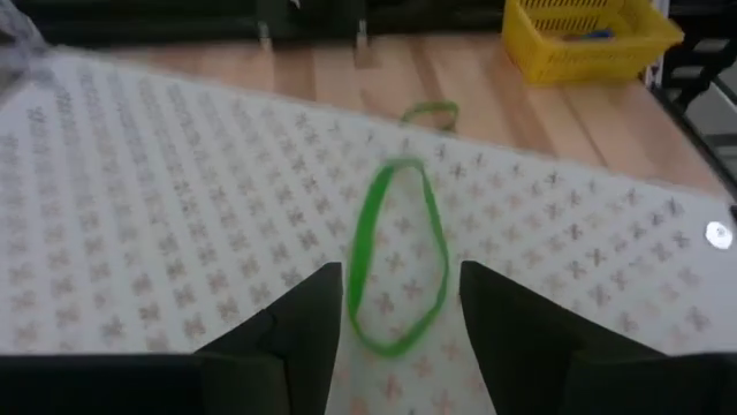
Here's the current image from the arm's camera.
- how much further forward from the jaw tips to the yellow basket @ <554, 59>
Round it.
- 30 centimetres
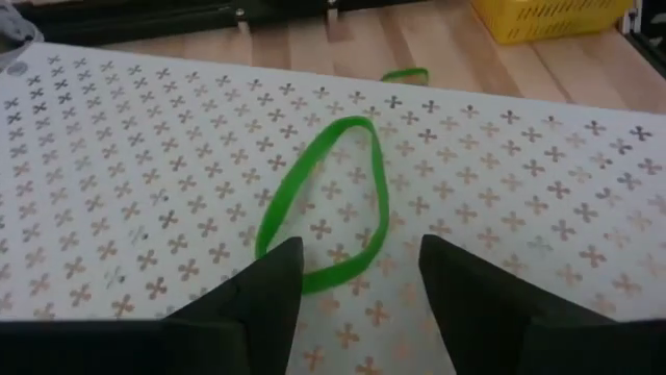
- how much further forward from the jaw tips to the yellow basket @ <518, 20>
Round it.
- 28 centimetres
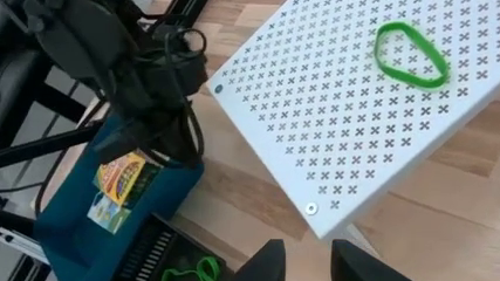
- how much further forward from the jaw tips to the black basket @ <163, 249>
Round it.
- 35 centimetres
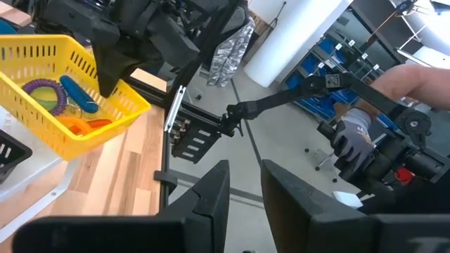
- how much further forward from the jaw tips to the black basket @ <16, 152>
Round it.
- 11 centimetres
